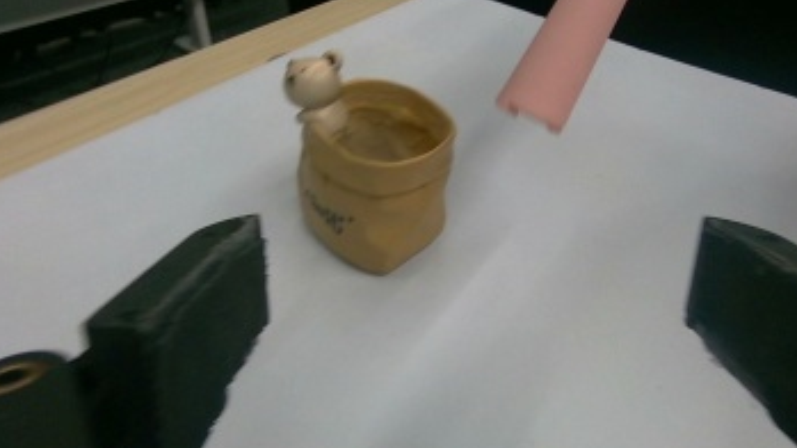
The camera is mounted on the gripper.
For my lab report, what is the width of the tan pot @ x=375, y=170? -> approximately 0.075 m
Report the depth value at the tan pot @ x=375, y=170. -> approximately 0.221 m
